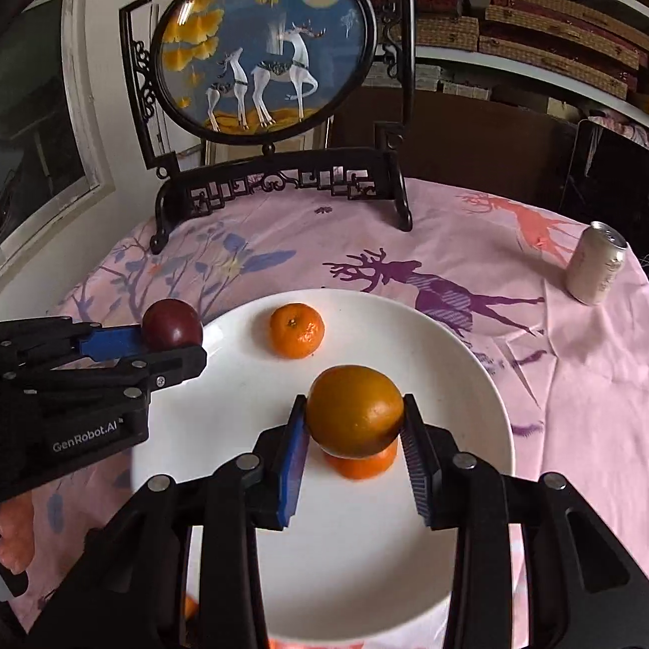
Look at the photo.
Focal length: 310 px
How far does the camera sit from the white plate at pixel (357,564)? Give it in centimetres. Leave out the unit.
14.2
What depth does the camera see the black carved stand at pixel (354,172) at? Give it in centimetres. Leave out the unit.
41.3
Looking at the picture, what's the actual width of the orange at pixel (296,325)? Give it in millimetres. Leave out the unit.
41
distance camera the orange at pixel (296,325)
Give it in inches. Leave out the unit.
8.8
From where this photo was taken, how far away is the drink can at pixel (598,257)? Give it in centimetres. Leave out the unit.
25.4
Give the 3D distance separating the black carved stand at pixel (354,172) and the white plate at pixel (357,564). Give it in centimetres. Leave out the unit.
45.6
